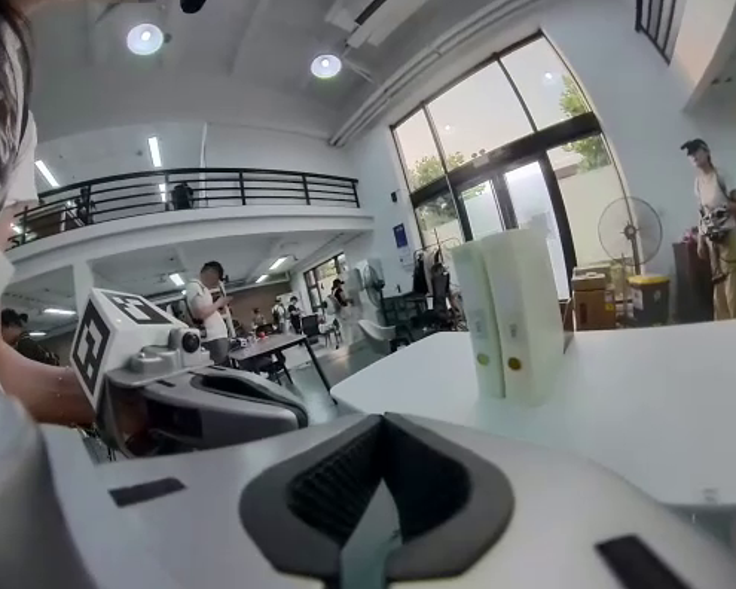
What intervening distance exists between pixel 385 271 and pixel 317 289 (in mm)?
2569

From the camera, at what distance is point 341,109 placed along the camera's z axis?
4763 mm

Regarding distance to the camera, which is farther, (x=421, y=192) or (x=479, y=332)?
(x=421, y=192)

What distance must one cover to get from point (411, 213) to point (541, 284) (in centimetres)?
430.5

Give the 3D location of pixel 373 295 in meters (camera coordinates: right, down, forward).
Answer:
(0.110, 0.013, 4.164)

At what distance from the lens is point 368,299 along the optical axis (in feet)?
16.044

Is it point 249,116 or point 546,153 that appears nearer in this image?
point 546,153

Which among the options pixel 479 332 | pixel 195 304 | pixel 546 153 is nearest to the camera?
pixel 479 332

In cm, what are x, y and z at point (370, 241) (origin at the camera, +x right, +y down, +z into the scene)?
(6.5, -124.7, 518.7)

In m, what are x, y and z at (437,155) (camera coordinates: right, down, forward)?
(1.299, -2.657, 3.747)

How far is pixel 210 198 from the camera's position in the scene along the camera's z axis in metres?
3.196

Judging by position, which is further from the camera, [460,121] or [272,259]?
[272,259]

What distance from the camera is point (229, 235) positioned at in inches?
124.92

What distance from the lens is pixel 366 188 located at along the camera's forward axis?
4.947 metres

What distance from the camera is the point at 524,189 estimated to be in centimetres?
277.6

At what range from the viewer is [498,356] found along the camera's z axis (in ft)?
1.242

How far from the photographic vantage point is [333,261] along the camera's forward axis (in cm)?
660.8

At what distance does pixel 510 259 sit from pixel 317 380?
10.058ft

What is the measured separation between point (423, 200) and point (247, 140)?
3751 mm

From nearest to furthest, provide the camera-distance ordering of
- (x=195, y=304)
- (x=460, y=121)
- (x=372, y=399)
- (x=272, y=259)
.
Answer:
1. (x=372, y=399)
2. (x=195, y=304)
3. (x=460, y=121)
4. (x=272, y=259)

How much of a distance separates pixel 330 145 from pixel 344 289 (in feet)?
11.789

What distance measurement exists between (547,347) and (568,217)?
11.142 feet

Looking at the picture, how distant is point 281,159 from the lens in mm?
4112
